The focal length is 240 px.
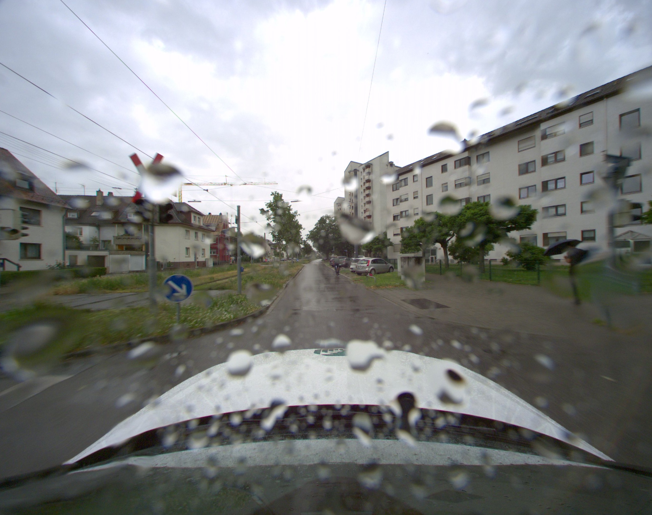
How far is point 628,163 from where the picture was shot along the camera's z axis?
5729 mm

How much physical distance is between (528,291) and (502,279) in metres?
3.85

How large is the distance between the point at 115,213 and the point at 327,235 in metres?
52.1

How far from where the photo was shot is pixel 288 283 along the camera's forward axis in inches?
523

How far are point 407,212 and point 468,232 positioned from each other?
2536cm

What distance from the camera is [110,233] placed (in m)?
35.5

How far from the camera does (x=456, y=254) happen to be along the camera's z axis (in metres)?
22.7

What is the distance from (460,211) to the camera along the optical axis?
51.7ft

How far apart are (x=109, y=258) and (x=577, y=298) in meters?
38.8

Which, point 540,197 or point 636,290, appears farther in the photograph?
point 540,197

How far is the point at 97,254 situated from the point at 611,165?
3817 cm

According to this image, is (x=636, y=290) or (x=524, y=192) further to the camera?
(x=524, y=192)

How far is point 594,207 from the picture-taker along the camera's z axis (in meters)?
22.9

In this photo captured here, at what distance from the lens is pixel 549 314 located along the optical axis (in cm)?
627

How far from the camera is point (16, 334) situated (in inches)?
192

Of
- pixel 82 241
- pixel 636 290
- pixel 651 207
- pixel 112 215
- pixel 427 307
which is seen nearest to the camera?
pixel 427 307

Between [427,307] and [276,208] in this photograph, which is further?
[276,208]

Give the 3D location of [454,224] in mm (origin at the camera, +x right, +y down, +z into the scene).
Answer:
(8332, -2083, 16391)

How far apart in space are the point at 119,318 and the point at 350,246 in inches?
2802

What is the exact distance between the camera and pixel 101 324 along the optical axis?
15.6 ft

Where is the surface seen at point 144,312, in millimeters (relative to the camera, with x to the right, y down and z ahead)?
(-4006, 1208, 5248)

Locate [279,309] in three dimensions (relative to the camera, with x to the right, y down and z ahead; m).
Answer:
(-1.51, 1.57, 7.25)

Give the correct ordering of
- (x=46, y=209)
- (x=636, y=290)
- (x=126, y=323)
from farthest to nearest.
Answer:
(x=46, y=209), (x=636, y=290), (x=126, y=323)
